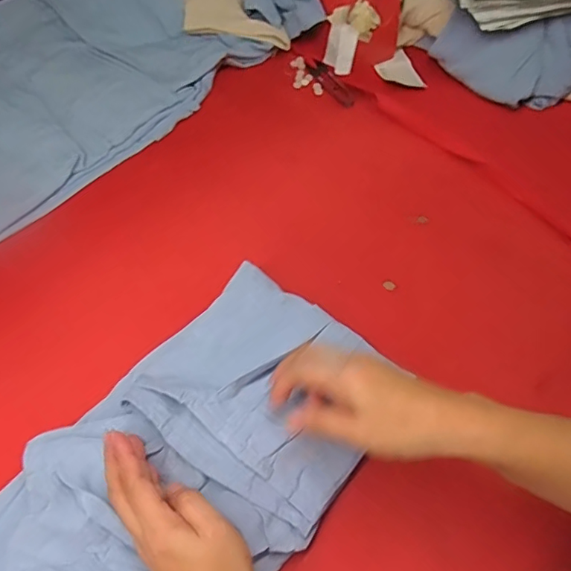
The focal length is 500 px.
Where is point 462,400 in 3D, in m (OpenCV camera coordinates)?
(0.117, 0.076, 0.337)

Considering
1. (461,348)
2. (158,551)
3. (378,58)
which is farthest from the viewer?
(378,58)

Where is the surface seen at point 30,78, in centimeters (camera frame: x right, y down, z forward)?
(-33.4, -27.0, 65.1)

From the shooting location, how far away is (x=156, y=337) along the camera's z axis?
0.54m

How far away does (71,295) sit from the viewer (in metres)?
0.53

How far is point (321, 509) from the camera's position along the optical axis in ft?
1.26

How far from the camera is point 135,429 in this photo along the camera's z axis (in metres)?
0.39

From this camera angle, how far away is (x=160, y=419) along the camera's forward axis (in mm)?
389

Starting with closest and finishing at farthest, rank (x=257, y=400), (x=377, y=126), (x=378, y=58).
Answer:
1. (x=257, y=400)
2. (x=377, y=126)
3. (x=378, y=58)

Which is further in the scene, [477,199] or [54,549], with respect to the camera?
[477,199]

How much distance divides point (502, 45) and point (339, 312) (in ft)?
1.36

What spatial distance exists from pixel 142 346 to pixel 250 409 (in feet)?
0.61

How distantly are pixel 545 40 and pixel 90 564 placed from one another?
0.78 meters

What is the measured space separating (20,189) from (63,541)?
38.3 centimetres

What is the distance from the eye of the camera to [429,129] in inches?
25.43

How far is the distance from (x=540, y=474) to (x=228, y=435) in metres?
0.22

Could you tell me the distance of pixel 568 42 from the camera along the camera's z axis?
2.261 feet

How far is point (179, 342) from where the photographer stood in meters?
0.46

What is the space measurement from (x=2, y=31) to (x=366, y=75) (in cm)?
50.5

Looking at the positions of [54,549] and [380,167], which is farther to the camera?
[380,167]

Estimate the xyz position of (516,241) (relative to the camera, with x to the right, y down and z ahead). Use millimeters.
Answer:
(251, -47, 569)

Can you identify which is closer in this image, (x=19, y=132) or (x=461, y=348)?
(x=461, y=348)

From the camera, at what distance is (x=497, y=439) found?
12.74 inches
